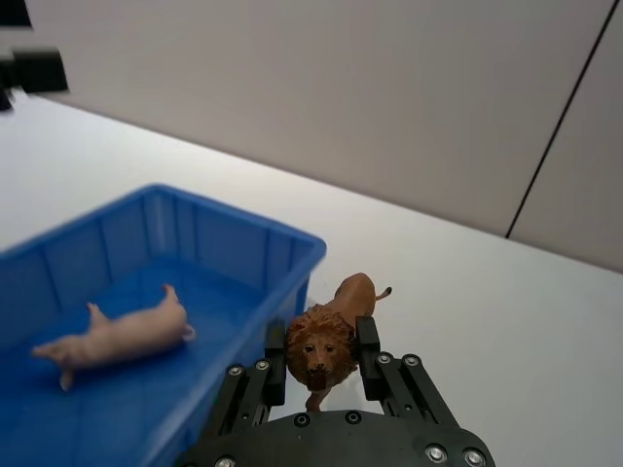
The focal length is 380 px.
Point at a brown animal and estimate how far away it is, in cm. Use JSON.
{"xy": [327, 337], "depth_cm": 15.7}
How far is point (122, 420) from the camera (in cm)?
23.4
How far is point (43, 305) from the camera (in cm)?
27.6
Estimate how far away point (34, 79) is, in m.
0.173
